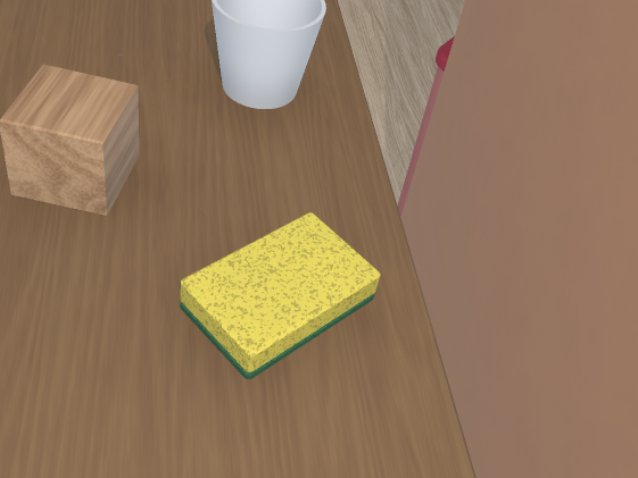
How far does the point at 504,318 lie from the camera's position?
3.654 ft

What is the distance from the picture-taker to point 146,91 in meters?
0.599

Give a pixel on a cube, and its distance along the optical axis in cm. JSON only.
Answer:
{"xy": [71, 139], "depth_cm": 46.4}

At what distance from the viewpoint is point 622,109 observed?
0.819 m

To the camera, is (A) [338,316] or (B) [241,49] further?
(B) [241,49]

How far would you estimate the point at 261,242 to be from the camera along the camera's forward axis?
475 millimetres

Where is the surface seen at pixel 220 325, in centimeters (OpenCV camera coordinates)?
(-5.3, 4.6, 43.2)

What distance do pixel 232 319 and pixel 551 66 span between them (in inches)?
26.90

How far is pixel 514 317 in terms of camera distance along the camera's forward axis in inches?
42.57

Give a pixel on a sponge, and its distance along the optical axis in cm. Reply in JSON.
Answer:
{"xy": [278, 293], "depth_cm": 45.0}

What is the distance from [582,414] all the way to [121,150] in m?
0.639

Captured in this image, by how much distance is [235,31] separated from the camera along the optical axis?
0.549 meters

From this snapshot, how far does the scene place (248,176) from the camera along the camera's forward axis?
0.550m

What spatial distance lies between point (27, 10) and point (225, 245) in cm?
29.5

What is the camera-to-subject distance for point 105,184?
486 mm

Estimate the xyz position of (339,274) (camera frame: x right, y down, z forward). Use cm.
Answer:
(1.2, 2.0, 46.6)

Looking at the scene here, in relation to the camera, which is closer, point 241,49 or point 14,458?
point 14,458

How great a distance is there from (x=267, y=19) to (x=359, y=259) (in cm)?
23.8

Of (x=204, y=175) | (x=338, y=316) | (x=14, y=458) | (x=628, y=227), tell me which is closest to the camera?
(x=14, y=458)

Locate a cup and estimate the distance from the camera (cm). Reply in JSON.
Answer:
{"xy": [262, 52], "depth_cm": 55.7}
